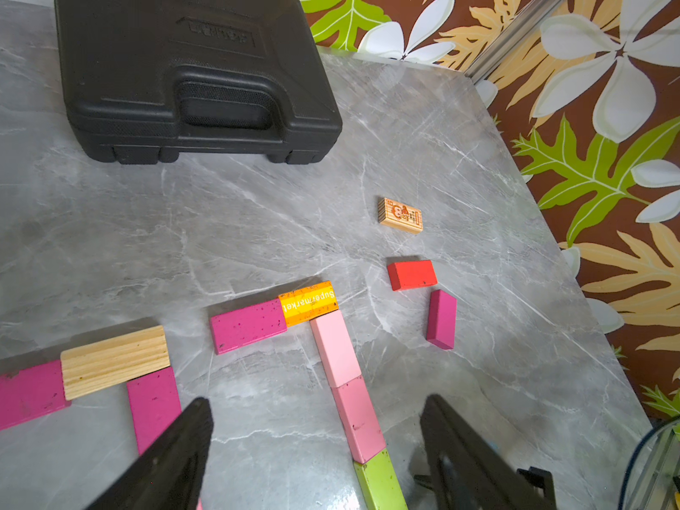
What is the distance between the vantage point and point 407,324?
338 mm

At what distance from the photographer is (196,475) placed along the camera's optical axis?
82 millimetres

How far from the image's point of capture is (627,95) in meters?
0.523

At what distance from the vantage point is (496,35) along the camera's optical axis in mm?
625

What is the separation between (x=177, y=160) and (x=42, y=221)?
112mm

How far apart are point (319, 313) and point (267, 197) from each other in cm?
12.7

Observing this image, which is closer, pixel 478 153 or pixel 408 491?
pixel 408 491

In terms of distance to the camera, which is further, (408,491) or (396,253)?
(396,253)

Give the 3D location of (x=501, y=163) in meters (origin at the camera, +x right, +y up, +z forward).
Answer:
(0.313, 0.169, 0.589)

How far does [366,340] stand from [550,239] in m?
0.474

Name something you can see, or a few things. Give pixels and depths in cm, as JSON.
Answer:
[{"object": "loose magenta block", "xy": [442, 319], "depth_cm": 34.8}, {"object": "small printed wooden block", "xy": [400, 215], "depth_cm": 37.1}, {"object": "black plastic case", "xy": [193, 79], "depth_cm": 22.9}, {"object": "magenta rectangular block", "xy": [248, 327], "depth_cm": 23.3}, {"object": "plain pine block", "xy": [114, 361], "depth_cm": 18.2}, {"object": "red block", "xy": [412, 274], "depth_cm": 34.7}]

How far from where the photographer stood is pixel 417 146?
1.533ft

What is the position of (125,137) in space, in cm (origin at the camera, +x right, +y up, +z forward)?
(-16.5, 8.4, 20.5)

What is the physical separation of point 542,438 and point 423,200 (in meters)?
0.324

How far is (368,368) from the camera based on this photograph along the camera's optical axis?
29.5 centimetres

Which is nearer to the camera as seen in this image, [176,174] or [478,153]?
[176,174]

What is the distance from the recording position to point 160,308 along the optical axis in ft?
0.711

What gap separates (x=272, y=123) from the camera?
278mm
